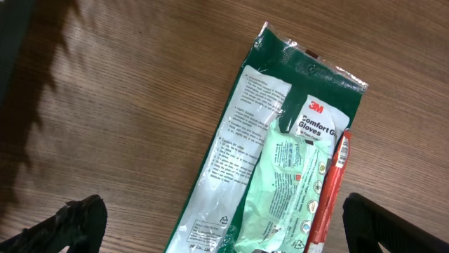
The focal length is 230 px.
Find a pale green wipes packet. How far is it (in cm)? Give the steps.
Position in the image: (281, 203)
Endpoints: (251, 184), (317, 204)
Size in pixels = √((317 − 251)² + (204 − 184)²) = 69 px
Real size ≈ 6.3 cm
Distance = focal length × real size ÷ size in pixels = 230 × 6.3 ÷ 69 = 21.0 cm
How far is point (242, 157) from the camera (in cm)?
22.4
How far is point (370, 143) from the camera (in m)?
0.265
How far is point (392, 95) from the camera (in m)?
0.270
